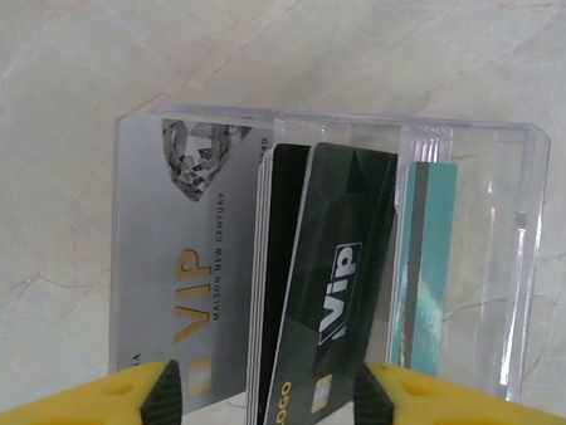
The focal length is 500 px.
Pixel (521, 74) has a depth from the camera of 171 mm.
The distance from the camera to pixel (522, 225) is 177 mm.
The range from the camera to pixel (53, 291) is 213 mm.
Seen from the camera, pixel (486, 118) lies at a depth of 175 mm.
Pixel (507, 27) has a depth from the camera of 170 mm.
Seen from the camera, pixel (410, 125) lies at a depth of 177 mm.
